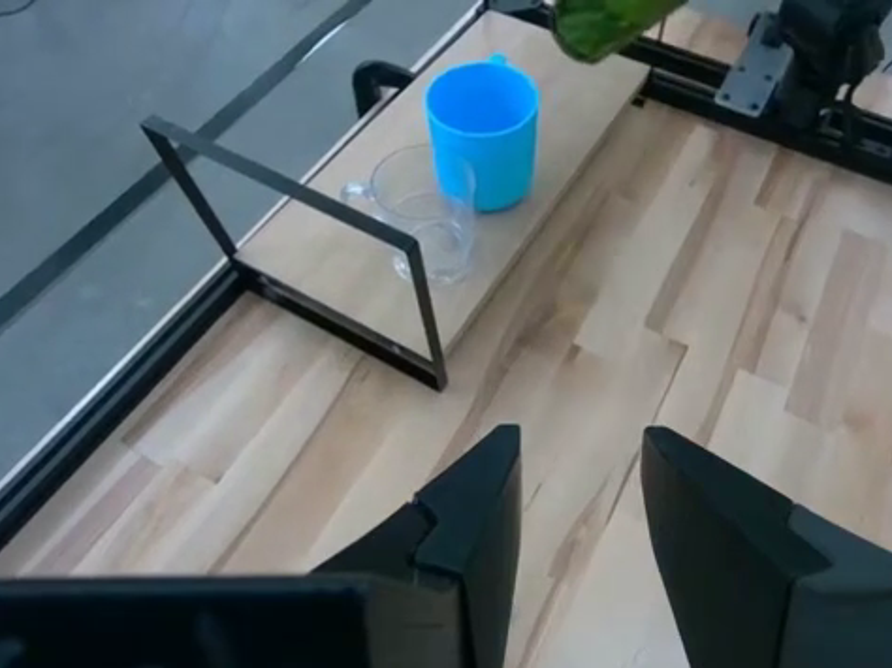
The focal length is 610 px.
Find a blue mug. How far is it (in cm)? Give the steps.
Location: (482, 95)
Opposite edges: (476, 63), (499, 208)
Size in the image = √((499 - 476)² + (208 - 63)²) = 147 px
Physical size ≈ 12.4 cm
Depth = focal length × physical size / size in the image = 610 × 12.4 / 147 = 51.5 cm
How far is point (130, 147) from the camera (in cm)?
187.6
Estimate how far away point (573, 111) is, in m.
0.64
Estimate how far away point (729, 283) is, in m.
0.58
